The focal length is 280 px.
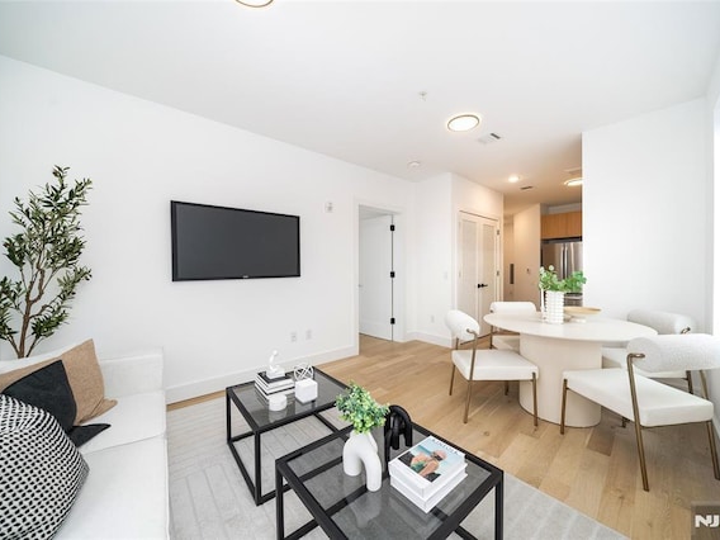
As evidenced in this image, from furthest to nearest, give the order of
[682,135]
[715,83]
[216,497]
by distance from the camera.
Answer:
[682,135]
[715,83]
[216,497]

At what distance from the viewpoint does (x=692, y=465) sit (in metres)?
1.63

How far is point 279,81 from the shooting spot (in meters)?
2.17

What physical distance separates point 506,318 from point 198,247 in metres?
2.83

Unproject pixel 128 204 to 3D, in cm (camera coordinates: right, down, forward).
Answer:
(-189, -54, 236)

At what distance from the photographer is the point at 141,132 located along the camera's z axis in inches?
95.3

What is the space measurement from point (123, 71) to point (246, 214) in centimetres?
131

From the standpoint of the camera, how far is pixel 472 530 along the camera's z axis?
1285 mm

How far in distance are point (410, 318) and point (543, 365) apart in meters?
2.60

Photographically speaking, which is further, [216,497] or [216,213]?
[216,213]

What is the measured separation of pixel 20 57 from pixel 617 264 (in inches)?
203

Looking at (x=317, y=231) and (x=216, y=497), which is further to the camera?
(x=317, y=231)

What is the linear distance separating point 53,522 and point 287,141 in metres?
3.19

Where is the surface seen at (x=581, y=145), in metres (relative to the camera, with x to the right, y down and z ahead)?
(2.56, -1.44, 3.19)

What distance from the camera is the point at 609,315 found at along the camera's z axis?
9.25 ft

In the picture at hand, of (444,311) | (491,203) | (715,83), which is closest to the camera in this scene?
(715,83)

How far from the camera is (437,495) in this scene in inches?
39.0

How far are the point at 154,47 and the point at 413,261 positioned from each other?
3.86 m

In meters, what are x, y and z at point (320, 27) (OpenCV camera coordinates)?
(-0.23, -1.44, 1.68)

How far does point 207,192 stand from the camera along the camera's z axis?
2.72 m

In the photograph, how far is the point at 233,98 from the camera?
7.85 feet

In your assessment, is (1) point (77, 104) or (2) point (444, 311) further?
(2) point (444, 311)

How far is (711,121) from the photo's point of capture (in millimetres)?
2079
